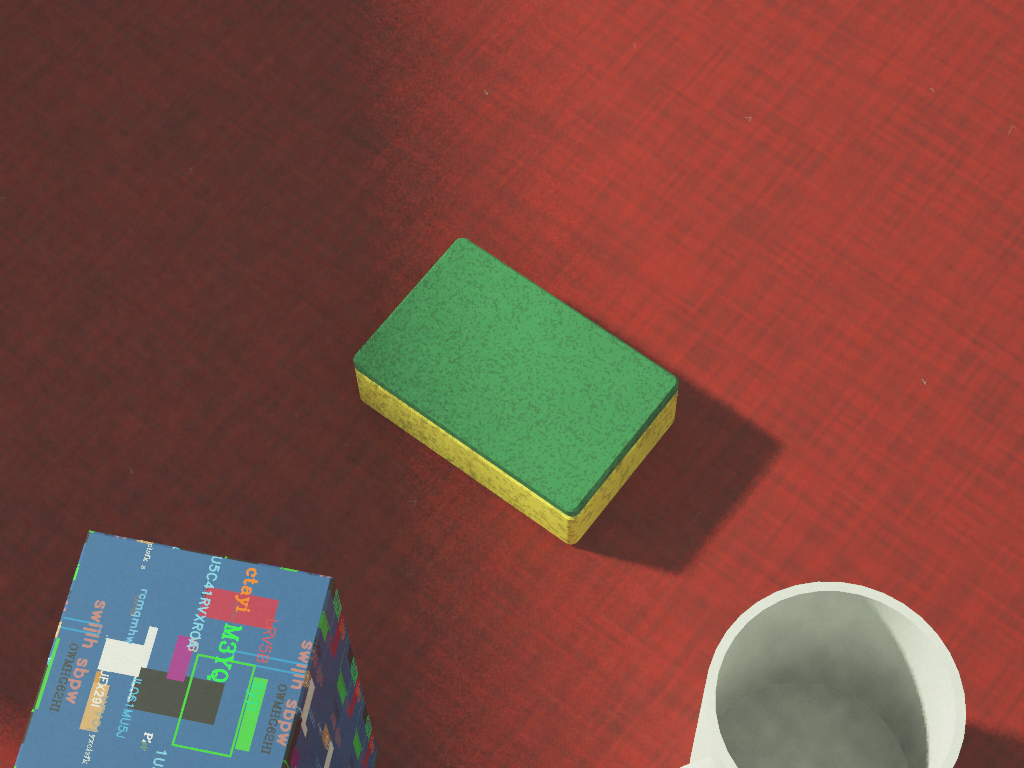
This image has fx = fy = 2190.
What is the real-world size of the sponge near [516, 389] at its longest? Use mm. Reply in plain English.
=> Around 102mm, longest side.
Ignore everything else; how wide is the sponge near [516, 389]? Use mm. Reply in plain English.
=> About 69mm across.
